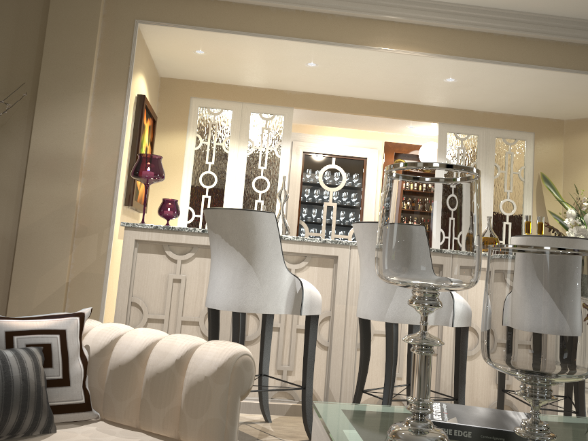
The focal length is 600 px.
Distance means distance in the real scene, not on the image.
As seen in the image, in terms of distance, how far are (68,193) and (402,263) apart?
8.12 ft

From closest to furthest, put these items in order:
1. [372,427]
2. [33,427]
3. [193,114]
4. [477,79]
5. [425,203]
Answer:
[33,427] → [425,203] → [477,79] → [193,114] → [372,427]

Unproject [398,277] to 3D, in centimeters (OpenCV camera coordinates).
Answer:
(24, 13, 138)

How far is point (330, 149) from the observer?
20.3 feet

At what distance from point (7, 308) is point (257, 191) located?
1.95m

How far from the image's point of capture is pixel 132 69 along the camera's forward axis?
11.4ft

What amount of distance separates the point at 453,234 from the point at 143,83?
2988 millimetres

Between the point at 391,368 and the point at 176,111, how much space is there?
112 inches

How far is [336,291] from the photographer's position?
3052mm

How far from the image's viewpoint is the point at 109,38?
3464mm

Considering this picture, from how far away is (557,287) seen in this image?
1238 mm

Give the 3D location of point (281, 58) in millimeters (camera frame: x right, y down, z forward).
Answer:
(-85, -1070, 3910)

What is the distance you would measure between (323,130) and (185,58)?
2.40 meters

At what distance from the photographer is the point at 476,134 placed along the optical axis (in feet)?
15.7

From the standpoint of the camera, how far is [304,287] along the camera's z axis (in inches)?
98.5

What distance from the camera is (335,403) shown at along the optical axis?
7.51 meters

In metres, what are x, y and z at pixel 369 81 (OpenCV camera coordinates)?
(0.54, -1.00, 4.25)

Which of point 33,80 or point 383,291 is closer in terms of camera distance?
point 383,291

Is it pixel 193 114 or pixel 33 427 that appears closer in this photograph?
pixel 33 427

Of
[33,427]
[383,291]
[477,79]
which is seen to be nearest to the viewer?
[33,427]

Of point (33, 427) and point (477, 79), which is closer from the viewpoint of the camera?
point (33, 427)

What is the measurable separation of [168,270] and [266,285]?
78 centimetres

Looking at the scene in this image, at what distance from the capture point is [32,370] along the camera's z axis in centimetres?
123
